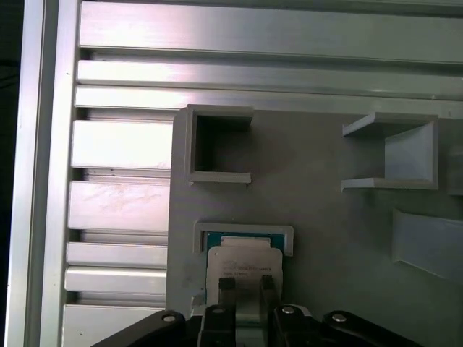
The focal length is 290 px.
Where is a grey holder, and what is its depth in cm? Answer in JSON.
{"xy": [409, 135], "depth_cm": 15.8}
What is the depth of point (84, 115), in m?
0.191
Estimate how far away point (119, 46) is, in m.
0.189
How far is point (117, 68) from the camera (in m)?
0.190
